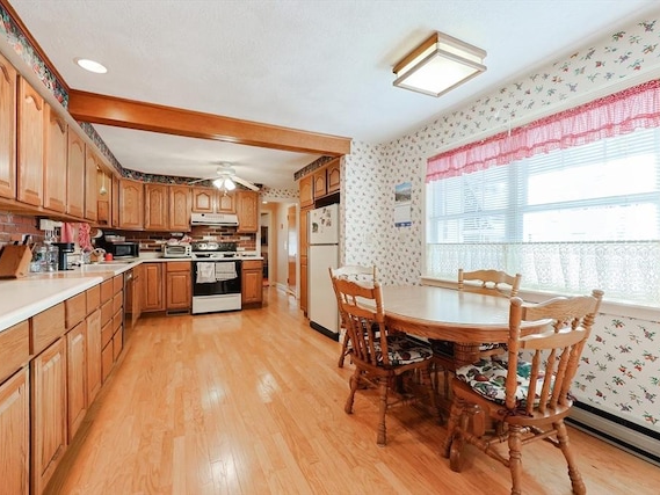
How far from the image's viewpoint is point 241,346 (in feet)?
11.1

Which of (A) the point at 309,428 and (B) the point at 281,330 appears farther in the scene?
(B) the point at 281,330

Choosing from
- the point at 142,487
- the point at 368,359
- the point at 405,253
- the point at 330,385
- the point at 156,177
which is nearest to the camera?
the point at 142,487

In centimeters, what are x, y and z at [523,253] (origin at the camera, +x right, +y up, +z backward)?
(142, -4, -226)

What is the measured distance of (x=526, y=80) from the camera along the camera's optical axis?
2.22 meters

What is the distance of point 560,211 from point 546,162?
357 mm

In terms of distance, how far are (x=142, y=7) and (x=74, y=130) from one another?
4.99ft

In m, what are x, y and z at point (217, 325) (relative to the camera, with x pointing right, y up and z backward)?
(-1.53, -1.06, -4.30)

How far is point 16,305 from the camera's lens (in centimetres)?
117

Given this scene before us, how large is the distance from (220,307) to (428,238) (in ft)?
11.4

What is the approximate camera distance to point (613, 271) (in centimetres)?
177

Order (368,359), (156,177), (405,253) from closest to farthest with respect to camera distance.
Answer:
(368,359) < (405,253) < (156,177)

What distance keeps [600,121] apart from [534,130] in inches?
15.3

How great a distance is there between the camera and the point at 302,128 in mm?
3210

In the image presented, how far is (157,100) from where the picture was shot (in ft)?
8.49

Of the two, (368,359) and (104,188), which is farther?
(104,188)

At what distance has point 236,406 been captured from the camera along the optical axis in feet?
7.06

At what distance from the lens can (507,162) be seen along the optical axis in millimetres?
2329

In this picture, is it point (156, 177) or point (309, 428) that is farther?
point (156, 177)

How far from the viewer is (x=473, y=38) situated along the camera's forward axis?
1.83 meters

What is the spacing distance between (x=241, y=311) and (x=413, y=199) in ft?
11.1

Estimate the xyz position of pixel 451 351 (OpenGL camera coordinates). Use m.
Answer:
(0.77, -0.66, -1.96)

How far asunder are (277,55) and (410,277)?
2381 millimetres
